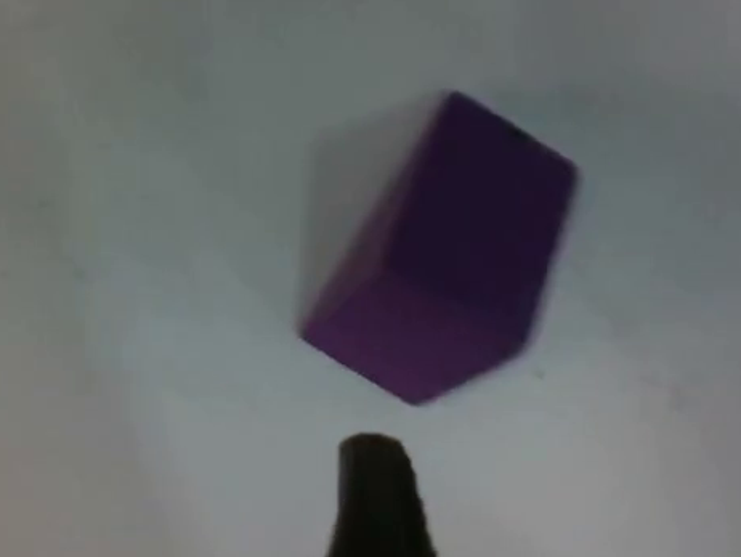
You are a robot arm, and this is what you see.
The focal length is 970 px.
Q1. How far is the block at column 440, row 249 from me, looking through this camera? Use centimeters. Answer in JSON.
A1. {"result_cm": 16.8}

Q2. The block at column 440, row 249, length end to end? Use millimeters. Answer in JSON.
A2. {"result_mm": 57}

